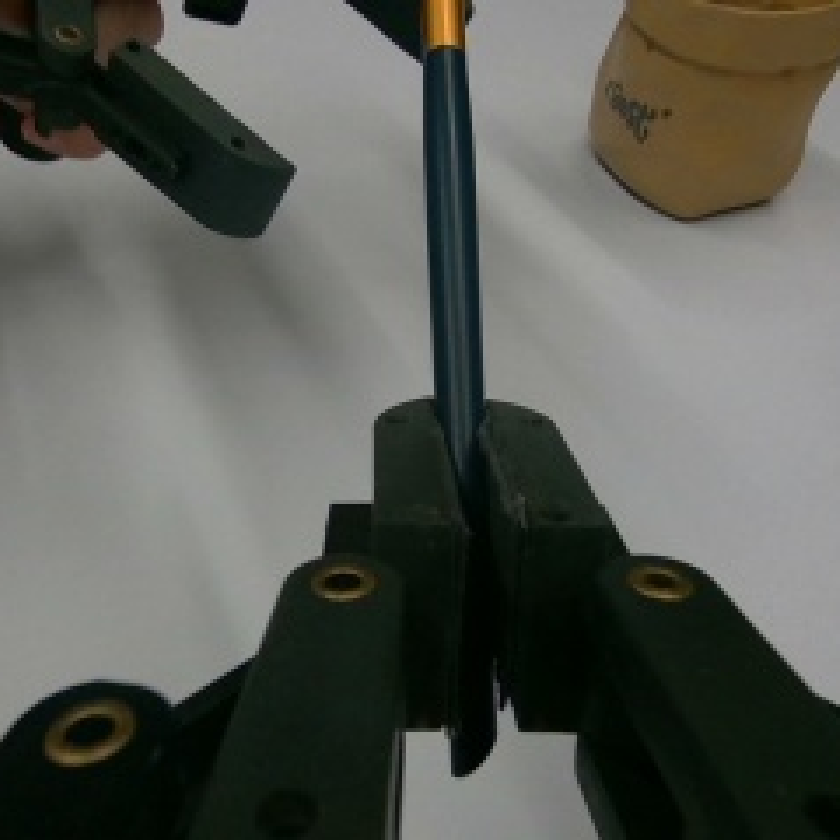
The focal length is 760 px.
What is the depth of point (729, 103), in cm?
25.4
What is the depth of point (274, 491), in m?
0.206
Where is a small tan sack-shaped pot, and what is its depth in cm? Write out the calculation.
Position in the image: (719, 64)
Opposite edges: (593, 108), (813, 108)
Apparent size = 813 − 593 = 220 px
Physical size ≈ 7.8 cm
Depth = focal length × physical size ÷ apparent size = 760 × 7.8 ÷ 220 = 26.9 cm
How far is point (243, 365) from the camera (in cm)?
23.8
